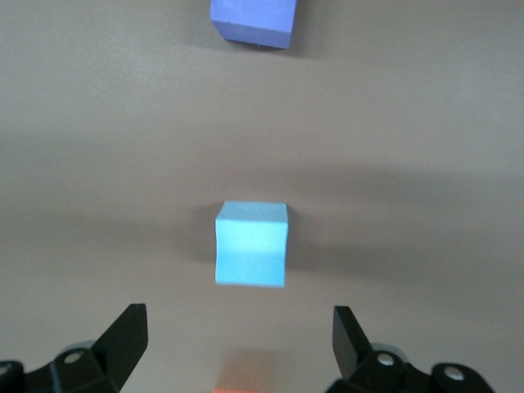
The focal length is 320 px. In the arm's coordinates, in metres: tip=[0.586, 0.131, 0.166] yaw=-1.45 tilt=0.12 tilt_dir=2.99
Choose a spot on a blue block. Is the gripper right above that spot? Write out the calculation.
Blue block: pixel (251, 242)
Spot straight below the gripper: (254, 238)
Offset right in the picture ≈ -0.002 m
Offset up in the picture ≈ -0.004 m
Picture right, in the arm's axes = (cos(yaw), sin(yaw)) = (cos(-1.45), sin(-1.45)) = (0.121, -0.993)
Picture up, in the arm's axes = (-sin(yaw), cos(yaw)) = (0.993, 0.121)
Move = offset right · picture right + offset up · picture up = -0.002 · (0.121, -0.993) + (-0.004) · (0.993, 0.121) = (-0.004, 0.002) m
Goal = tip + move = (0.586, 0.131) + (-0.004, 0.002) = (0.582, 0.133) m
Length of the move = √((-0.004)² + 0.002²) = 0.004 m
Lined up (within 0.02 m)? 0.004 < 0.02, so yes
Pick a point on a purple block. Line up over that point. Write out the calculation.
Purple block: pixel (252, 21)
Spot straight below the gripper: (254, 238)
Offset right in the picture ≈ 0.002 m
Offset up in the picture ≈ 0.167 m
Picture right, in the arm's axes = (cos(yaw), sin(yaw)) = (cos(-1.45), sin(-1.45)) = (0.121, -0.993)
Picture up, in the arm's axes = (-sin(yaw), cos(yaw)) = (0.993, 0.121)
Move = offset right · picture right + offset up · picture up = 0.002 · (0.121, -0.993) + 0.167 · (0.993, 0.121) = (0.166, 0.018) m
Goal = tip + move = (0.586, 0.131) + (0.166, 0.018) = (0.752, 0.149) m
Length of the move = √(0.166² + 0.018²) = 0.167 m
Lined up before the move (within 0.02 m)? 0.167 ≥ 0.02, so no
